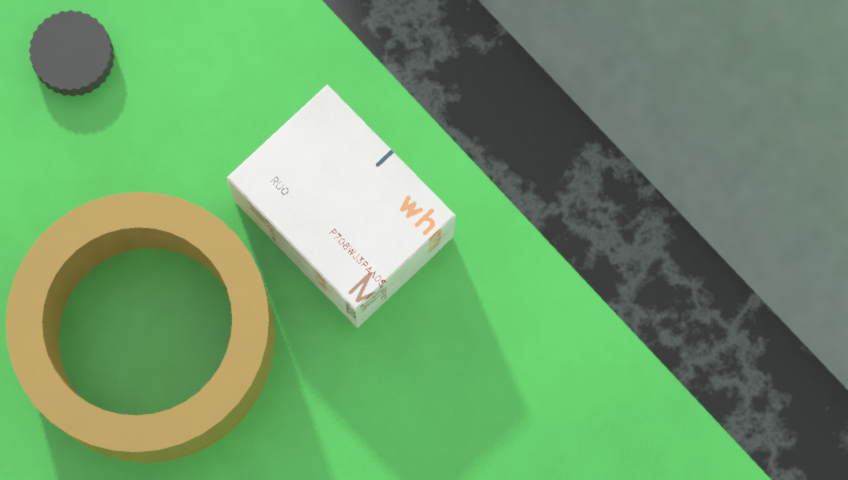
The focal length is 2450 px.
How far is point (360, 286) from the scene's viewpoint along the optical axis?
3.219ft

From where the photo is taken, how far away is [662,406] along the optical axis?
1.025 metres

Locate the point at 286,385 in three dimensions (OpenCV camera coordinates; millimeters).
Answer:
(-58, 61, 1025)

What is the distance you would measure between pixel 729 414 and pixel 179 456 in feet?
3.366

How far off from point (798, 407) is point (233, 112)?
1027 millimetres

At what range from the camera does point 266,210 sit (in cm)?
98.6

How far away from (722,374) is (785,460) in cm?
8.5

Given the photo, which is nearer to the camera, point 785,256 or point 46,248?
point 46,248

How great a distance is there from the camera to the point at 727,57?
5.196ft

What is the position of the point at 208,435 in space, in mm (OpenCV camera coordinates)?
(-87, 79, 988)

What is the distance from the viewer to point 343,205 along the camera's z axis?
98.7 cm

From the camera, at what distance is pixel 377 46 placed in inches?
79.85

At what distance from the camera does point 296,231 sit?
985 millimetres

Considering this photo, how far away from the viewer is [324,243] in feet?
3.229

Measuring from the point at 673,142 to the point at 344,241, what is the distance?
902mm

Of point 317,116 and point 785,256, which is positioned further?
point 785,256

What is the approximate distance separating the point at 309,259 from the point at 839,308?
0.906 meters

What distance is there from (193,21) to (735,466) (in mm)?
298

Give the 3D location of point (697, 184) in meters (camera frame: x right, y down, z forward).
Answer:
(0.211, -0.043, 1.890)

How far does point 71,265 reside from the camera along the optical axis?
3.275ft
